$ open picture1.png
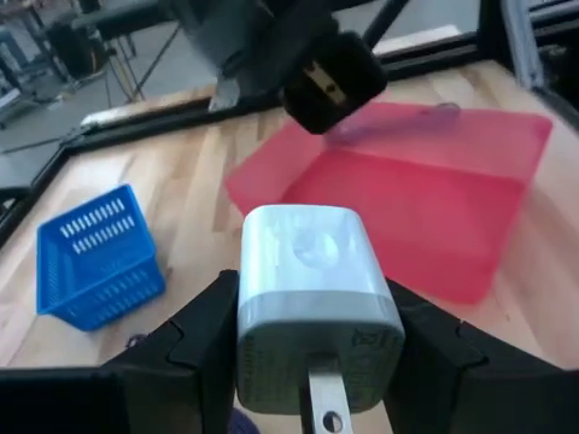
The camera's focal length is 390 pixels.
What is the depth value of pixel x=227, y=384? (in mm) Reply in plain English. Maybe 76 millimeters.
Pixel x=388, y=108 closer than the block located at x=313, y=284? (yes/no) No.
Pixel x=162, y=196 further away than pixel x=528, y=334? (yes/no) Yes.
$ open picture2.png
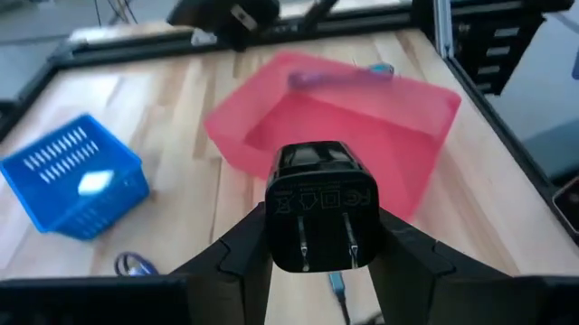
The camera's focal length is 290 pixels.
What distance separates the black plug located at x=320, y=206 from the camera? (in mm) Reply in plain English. Somewhere near 82 millimeters.
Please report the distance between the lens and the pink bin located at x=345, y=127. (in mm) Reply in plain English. 411 millimeters.
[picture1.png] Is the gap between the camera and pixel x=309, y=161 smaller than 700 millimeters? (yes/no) Yes.
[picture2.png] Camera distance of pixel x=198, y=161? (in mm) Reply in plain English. It's 396 millimeters away.
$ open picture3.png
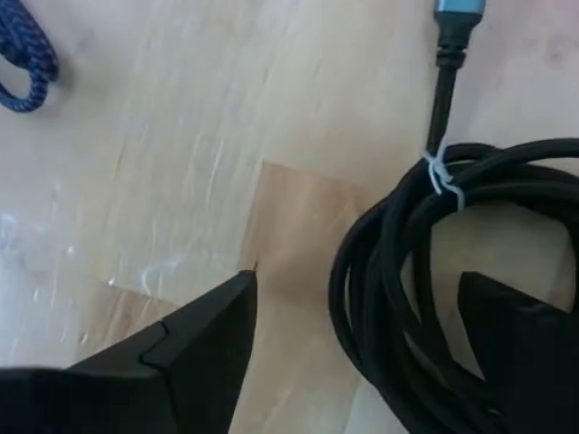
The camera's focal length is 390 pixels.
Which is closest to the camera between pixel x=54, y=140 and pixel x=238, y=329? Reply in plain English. Pixel x=238, y=329 is closest.
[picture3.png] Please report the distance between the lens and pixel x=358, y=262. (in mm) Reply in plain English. Close to 101 millimeters.
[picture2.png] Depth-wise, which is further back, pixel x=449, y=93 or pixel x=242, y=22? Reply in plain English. My answer is pixel x=449, y=93.
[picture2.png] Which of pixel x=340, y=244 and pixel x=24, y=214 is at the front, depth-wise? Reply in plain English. Pixel x=340, y=244 is closest.
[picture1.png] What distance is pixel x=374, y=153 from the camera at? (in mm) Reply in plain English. Roughly 481 millimeters from the viewpoint.
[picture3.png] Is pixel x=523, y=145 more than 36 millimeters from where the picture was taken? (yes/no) Yes.
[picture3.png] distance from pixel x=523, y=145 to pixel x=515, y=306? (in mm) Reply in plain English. Best guess: 36 millimeters.
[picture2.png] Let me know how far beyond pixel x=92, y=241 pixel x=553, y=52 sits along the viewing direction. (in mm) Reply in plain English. I'd say 1425 millimeters.
